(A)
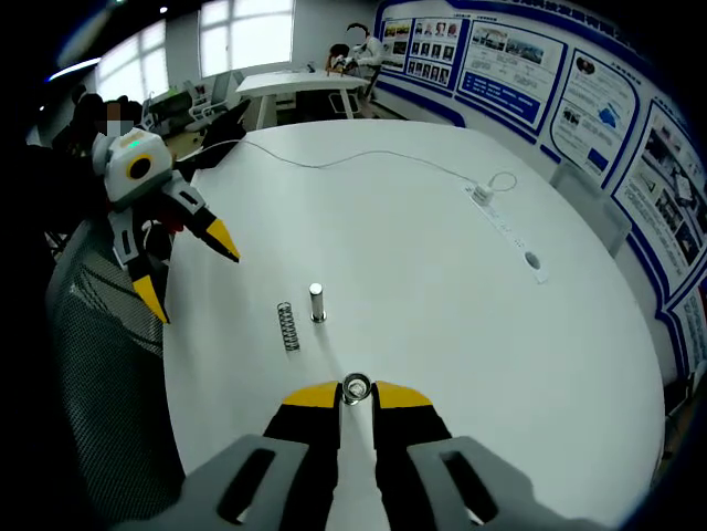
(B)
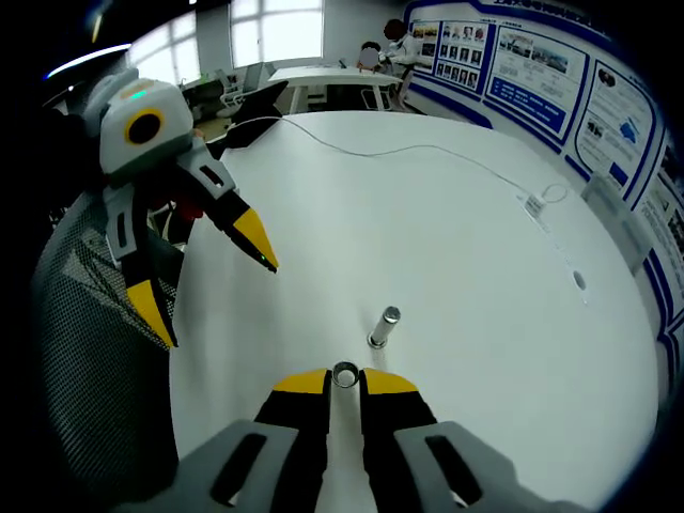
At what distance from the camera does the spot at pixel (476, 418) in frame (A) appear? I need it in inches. 7.7
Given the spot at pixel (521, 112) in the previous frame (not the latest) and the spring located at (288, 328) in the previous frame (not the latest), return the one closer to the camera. spring located at (288, 328) in the previous frame (not the latest)
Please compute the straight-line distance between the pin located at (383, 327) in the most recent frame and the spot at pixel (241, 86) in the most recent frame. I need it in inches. 120.8
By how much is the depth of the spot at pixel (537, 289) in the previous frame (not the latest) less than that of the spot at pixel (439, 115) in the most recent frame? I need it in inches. 90.9
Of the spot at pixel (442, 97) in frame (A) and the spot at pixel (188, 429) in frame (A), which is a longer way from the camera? spot at pixel (442, 97) in frame (A)
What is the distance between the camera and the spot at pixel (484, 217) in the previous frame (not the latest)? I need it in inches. 16.0
